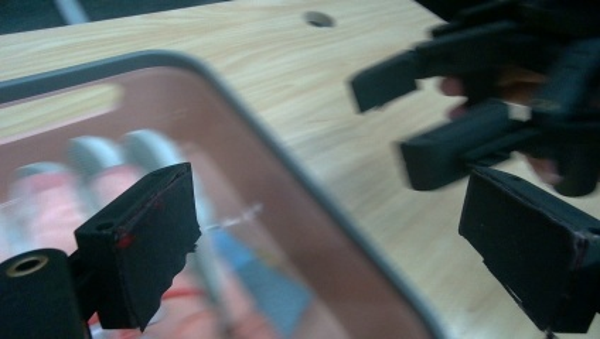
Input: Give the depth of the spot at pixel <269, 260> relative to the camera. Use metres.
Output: 0.230 m
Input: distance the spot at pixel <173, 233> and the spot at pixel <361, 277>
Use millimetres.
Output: 116 mm
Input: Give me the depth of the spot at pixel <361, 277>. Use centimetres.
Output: 16.7 cm
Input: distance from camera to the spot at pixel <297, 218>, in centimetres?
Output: 19.6 cm
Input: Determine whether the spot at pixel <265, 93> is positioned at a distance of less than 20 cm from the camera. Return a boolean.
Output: false
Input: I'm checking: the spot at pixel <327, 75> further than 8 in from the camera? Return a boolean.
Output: true
